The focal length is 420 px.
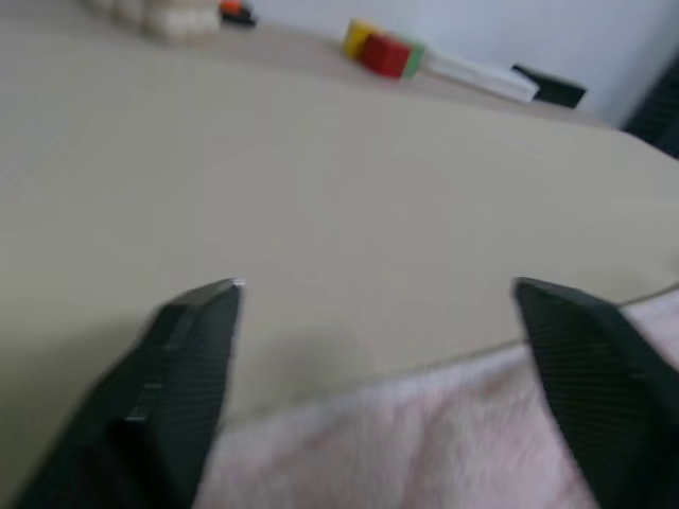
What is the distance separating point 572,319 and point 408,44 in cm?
51.1

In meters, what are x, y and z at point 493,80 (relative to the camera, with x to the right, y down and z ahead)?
(0.237, -0.268, 0.631)

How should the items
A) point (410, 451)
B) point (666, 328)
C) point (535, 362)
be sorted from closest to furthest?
point (535, 362) → point (410, 451) → point (666, 328)

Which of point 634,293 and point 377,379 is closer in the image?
point 377,379

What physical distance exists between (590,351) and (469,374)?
8.3 centimetres

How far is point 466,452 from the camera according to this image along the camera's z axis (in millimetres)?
126

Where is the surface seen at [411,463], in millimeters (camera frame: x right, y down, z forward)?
(21, 59, 118)

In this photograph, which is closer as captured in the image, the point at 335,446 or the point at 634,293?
the point at 335,446

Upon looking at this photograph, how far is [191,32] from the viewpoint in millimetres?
374

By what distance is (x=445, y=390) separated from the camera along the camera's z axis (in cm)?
14.2

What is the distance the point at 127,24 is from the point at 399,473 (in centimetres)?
40.4

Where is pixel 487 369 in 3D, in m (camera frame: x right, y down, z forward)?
(0.056, 0.043, 0.157)

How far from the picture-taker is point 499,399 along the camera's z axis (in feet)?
0.48

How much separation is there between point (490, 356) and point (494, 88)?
0.59 metres

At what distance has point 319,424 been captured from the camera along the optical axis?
0.389 ft

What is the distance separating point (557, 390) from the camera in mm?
83

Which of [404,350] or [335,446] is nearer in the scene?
[335,446]

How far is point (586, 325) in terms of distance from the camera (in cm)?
7.5

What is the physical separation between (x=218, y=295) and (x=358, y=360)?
6.6cm

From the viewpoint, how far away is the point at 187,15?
1.180ft

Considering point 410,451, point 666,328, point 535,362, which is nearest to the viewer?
point 535,362

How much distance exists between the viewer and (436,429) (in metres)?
0.13

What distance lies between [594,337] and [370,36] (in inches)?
19.84
